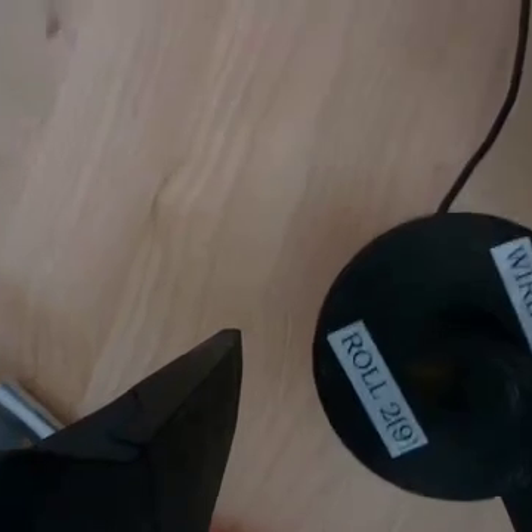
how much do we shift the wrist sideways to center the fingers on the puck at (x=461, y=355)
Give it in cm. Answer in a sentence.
The off-center distance of the puck at (x=461, y=355) from the gripper centerline is 2.3 cm right.

